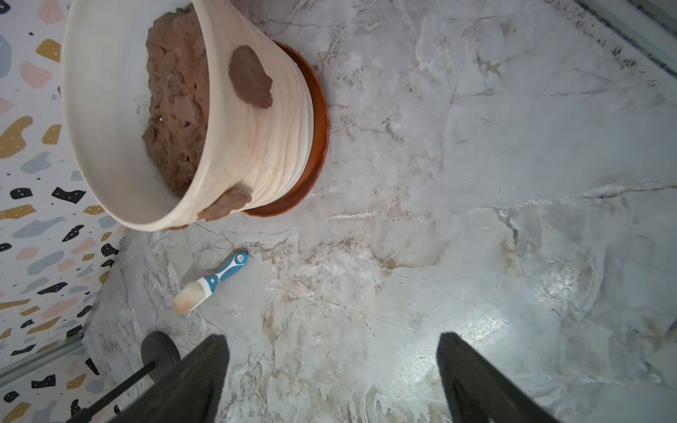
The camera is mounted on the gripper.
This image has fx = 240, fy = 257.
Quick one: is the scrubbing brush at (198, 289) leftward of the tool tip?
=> yes
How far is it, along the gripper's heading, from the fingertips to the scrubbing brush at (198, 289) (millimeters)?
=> 243
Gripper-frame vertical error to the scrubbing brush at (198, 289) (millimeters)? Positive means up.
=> -209
